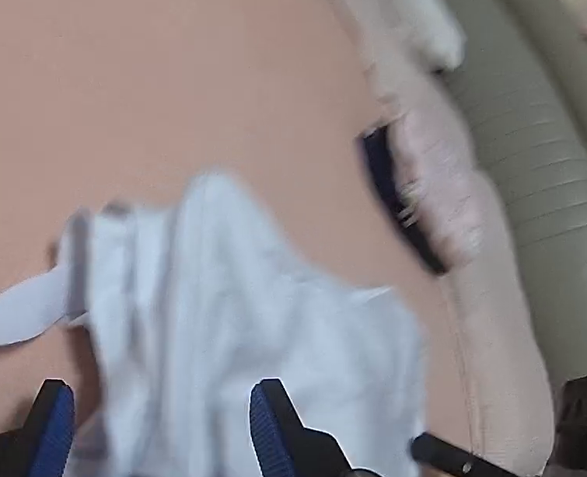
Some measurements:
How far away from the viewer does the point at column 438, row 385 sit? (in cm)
46.4 centimeters

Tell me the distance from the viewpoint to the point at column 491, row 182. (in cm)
103.2 centimeters

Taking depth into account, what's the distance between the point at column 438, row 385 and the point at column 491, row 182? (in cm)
70.2 centimeters

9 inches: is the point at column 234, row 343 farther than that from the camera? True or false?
false

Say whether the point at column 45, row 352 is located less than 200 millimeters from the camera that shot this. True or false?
true

